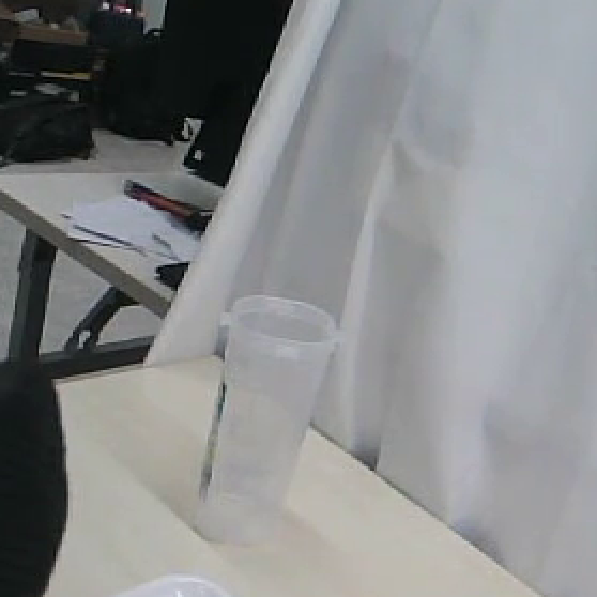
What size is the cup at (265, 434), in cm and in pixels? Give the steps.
Physical span ~ 18.6 cm
Edges: (249, 541), (286, 300)
Apparent span = sqrt((286 - 249)**2 + (541 - 300)**2) = 244 px
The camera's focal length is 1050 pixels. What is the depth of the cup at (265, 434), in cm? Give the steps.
Depth = focal length * physical span / apparent span = 1050 * 18.6 / 244 = 80.0 cm
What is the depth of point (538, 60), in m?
0.903
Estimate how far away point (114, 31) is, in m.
5.089
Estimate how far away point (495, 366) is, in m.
0.919
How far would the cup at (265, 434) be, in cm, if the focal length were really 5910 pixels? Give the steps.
Depth = focal length * physical span / apparent span = 5910 * 18.6 / 244 = 450.5 cm
